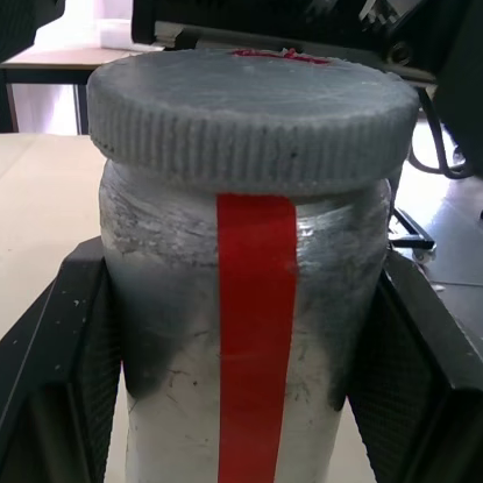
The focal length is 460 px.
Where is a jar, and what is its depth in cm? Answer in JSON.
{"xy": [228, 333], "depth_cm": 6.4}
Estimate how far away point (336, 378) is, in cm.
7.3
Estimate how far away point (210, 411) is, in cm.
7.1
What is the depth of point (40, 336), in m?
0.06
